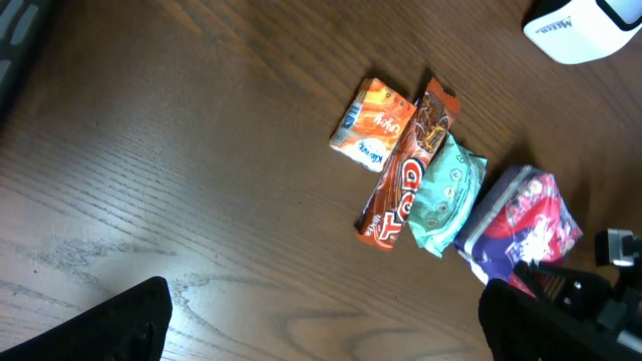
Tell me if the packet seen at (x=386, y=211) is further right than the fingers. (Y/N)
Y
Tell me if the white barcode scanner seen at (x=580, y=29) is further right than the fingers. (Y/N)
Y
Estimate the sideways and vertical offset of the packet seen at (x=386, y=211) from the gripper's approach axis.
6.5 cm to the right / 10.1 cm down
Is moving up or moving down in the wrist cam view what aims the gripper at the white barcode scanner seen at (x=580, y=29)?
up
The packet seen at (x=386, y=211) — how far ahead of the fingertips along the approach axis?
21.5 cm
